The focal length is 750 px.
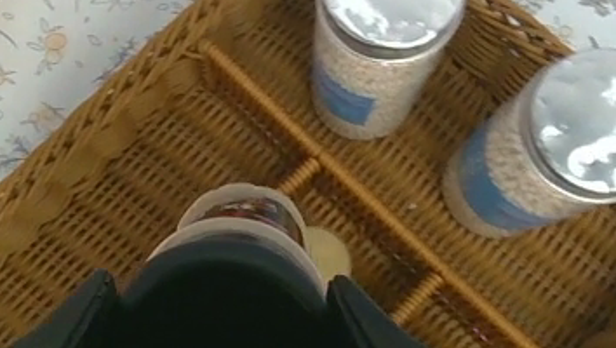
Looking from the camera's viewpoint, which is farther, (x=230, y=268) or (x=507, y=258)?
(x=507, y=258)

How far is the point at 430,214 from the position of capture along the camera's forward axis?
435mm

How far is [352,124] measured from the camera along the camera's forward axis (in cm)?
40.4

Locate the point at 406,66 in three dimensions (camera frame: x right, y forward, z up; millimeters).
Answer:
(40, 318, 44)

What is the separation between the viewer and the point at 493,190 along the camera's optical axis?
354 millimetres

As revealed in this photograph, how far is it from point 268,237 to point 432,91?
323 millimetres

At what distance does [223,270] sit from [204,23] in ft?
0.955

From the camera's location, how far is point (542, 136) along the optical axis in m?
0.292

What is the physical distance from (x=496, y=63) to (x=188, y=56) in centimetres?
17.1

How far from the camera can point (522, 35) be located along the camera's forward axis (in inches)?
16.13

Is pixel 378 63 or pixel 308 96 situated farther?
pixel 308 96

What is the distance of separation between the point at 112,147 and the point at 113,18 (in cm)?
9.2

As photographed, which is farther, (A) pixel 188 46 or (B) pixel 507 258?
(B) pixel 507 258

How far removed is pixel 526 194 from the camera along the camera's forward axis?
1.069 feet

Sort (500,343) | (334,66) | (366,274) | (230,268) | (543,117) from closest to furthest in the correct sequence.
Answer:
1. (230,268)
2. (543,117)
3. (334,66)
4. (500,343)
5. (366,274)

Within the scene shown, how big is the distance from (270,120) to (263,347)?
0.280m

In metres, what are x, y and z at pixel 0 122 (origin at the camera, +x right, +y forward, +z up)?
(-0.186, 0.437, 0.031)

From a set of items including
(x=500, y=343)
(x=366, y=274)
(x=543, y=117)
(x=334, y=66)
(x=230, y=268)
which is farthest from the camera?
(x=366, y=274)

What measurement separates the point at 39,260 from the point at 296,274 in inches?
12.72

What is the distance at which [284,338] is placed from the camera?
126 millimetres

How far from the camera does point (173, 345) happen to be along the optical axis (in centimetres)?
12.5

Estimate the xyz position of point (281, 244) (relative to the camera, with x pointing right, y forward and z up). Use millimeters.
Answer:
(-5, 142, -13)

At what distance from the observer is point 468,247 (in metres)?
0.433
